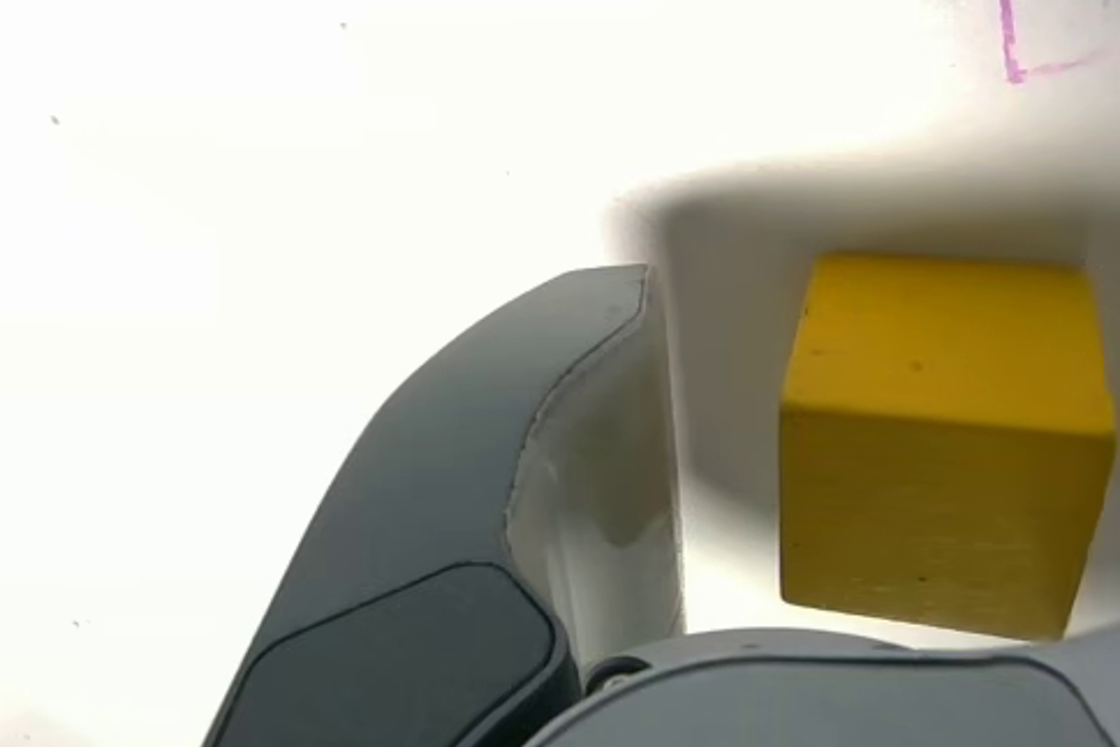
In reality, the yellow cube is 1.6in wide.
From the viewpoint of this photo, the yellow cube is 4.4in away.
